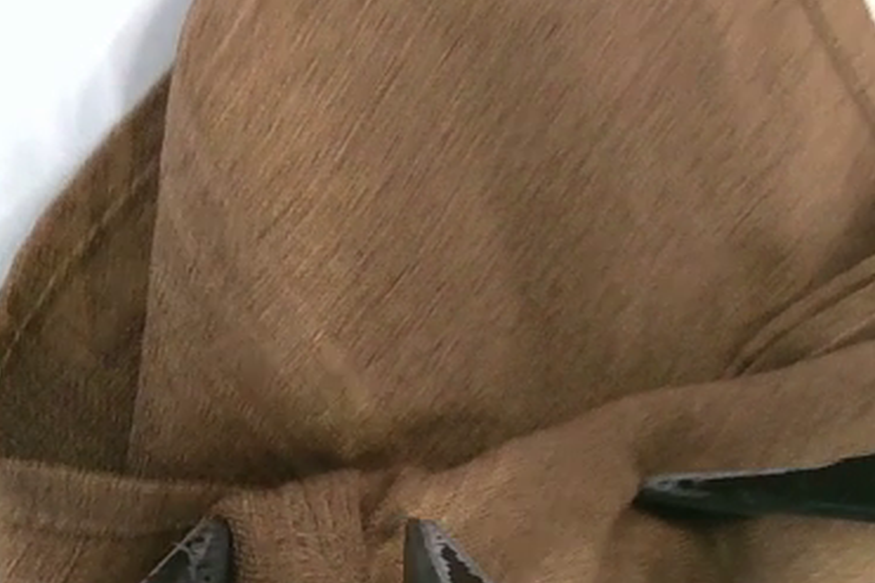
Does the end effector have to travel left to line up with the napkin located at (508, 190)? Yes or no?
no
After going 130 millimetres forward, am I still short of the napkin located at (508, 190)? Yes or no?
no
